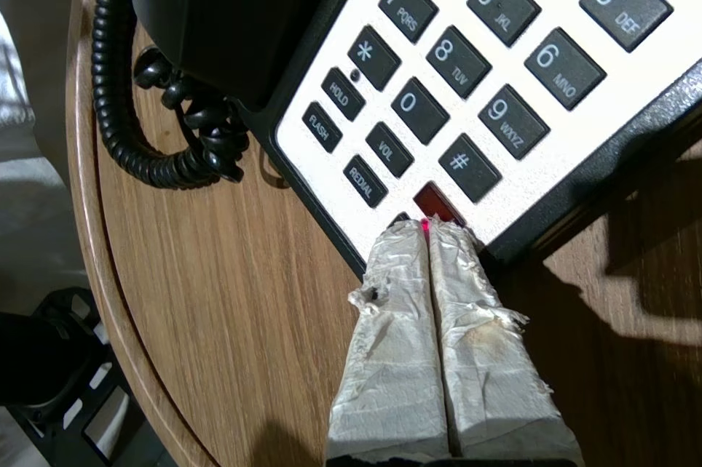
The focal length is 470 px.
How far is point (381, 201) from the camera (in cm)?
14.1
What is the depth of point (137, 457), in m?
0.436
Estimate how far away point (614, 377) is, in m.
0.144
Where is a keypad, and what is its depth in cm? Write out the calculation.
Pixel: (461, 66)
Opposite edges: (442, 76), (472, 47)
Apparent span = √((472 - 442)² + (76 - 47)²) = 42 px
True span ≈ 1.0 cm
Depth = focal length × true span / apparent span = 470 × 1.0 / 42 = 11.2 cm
